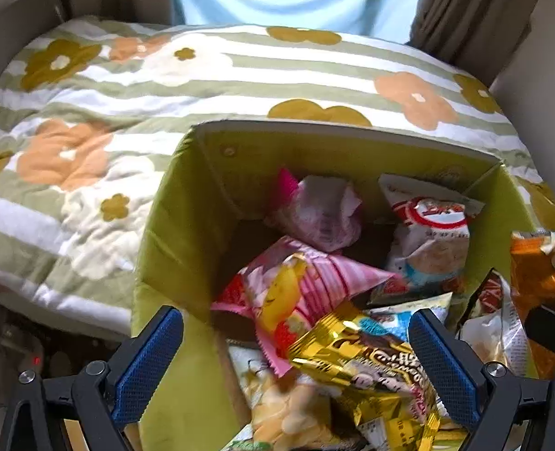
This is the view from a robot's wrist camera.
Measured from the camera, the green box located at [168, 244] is 18 centimetres away.
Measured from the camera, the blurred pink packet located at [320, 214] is 23 centimetres away.
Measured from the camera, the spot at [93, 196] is 50 centimetres away.
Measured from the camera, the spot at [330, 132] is 20 centimetres away.
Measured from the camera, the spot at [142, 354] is 8 centimetres away.
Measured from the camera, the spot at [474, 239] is 25 centimetres away.
